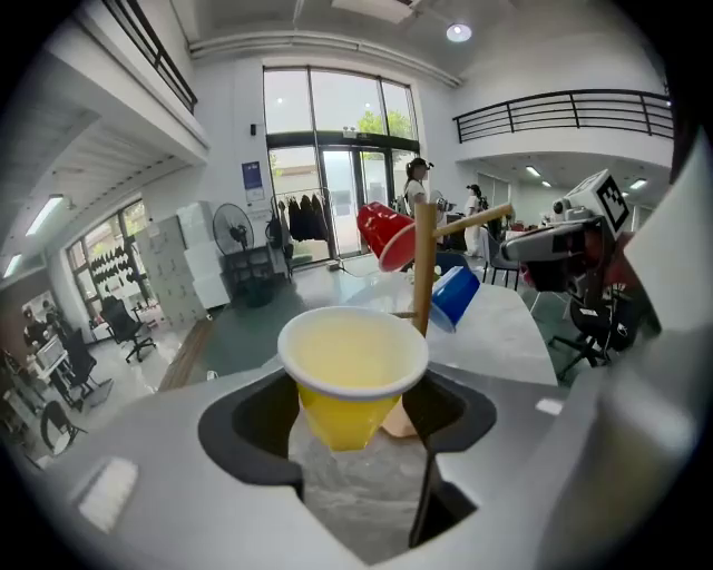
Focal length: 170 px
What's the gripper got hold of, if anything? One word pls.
Cup

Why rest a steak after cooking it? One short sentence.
Resting helps the meat keep its juices when you cut it.

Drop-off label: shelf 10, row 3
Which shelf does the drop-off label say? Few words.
Shelf 10

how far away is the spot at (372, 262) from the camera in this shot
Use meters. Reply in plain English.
The spot at (372, 262) sits about 3.5 m away.

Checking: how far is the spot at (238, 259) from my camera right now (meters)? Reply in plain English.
I'd say 2.6 m.

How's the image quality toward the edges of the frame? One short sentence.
The fisheye lens warps the scene and the corners go black.

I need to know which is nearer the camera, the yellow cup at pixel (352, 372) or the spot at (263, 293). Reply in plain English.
The yellow cup at pixel (352, 372) sits closer.

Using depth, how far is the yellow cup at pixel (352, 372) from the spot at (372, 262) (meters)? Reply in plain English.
I'd say 3.5 m.

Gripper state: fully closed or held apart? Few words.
Open partway, not fully closed

